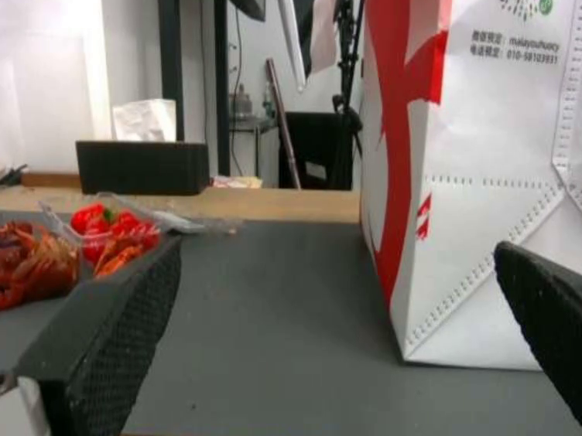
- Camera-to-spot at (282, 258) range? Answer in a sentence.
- I'd say 44.0 cm.
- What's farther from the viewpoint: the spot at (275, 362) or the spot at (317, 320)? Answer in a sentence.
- That's the spot at (317, 320).
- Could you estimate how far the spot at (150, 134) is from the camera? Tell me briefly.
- Close to 78.5 cm.
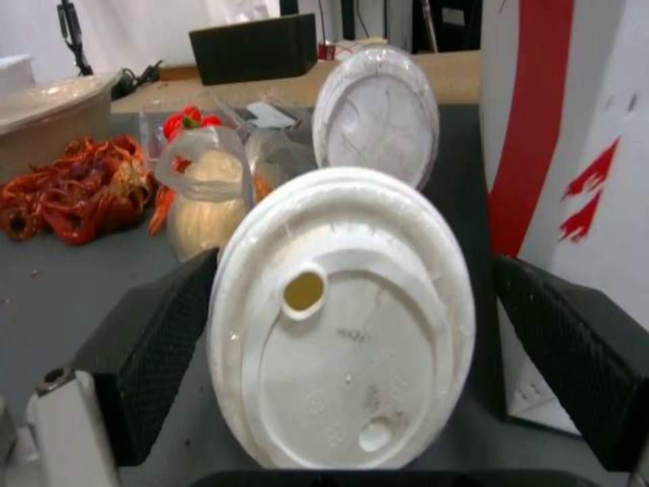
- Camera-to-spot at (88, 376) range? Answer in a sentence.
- I'd say 7.0 cm.
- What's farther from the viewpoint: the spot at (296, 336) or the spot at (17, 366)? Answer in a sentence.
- That's the spot at (17, 366).
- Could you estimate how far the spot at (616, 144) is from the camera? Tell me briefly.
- Close to 8.3 cm.
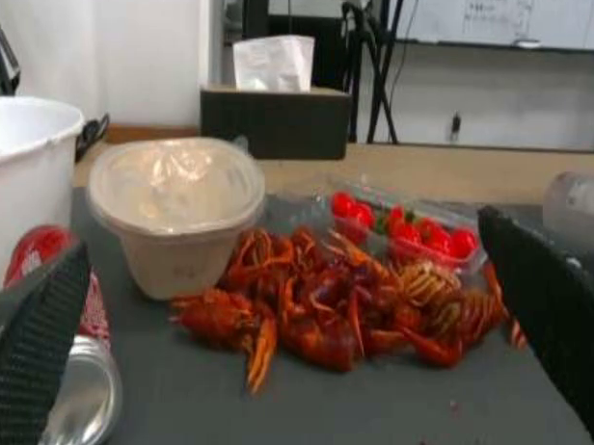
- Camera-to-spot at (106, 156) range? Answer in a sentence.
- I'd say 41.0 cm.
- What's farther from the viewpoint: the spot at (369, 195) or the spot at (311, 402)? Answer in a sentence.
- That's the spot at (369, 195).
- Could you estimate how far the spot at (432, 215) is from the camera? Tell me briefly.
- Close to 55.9 cm.
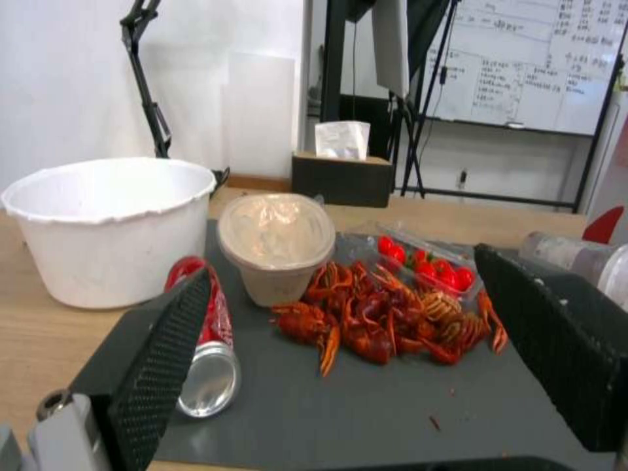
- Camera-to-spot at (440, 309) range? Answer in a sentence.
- I'd say 37.9 cm.
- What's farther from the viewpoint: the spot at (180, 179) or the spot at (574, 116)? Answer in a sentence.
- That's the spot at (574, 116).
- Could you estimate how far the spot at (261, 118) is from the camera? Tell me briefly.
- Close to 74.1 cm.
